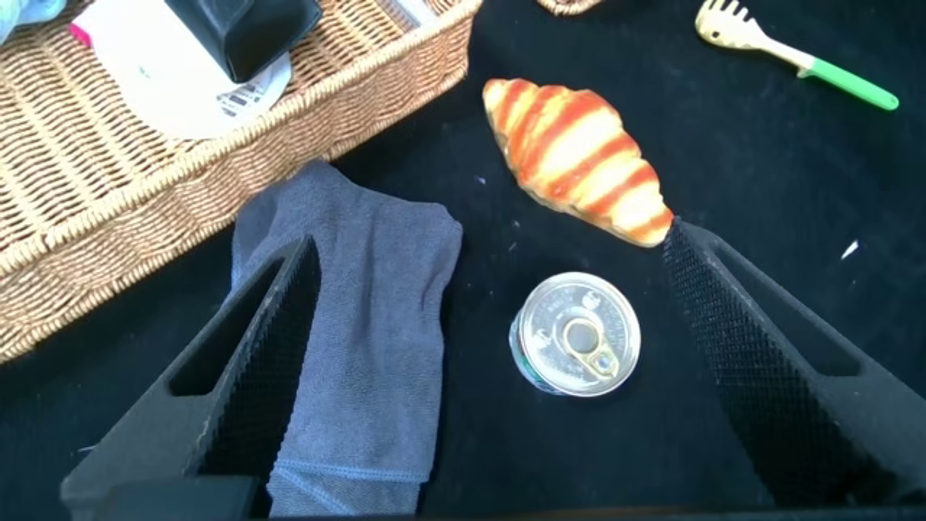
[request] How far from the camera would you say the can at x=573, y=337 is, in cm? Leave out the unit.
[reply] 24.9
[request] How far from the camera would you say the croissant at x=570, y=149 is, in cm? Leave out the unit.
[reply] 28.3
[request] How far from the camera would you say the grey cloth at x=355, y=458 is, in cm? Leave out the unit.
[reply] 23.6
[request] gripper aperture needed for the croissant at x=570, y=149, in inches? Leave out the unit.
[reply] 3.1
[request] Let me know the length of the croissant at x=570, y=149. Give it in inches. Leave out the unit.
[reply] 4.7
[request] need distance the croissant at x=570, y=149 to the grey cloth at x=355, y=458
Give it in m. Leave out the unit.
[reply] 0.212
